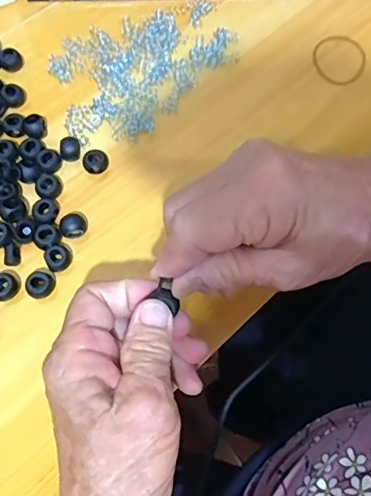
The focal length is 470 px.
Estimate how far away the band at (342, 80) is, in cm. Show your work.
Edge pixels: (311, 60), (366, 60)
Actual size ≈ 4.5 cm
Size in the image = 366 - 311 = 55 px
Depth = focal length * actual size / size in the image = 470 * 4.5 / 55 = 38.5 cm
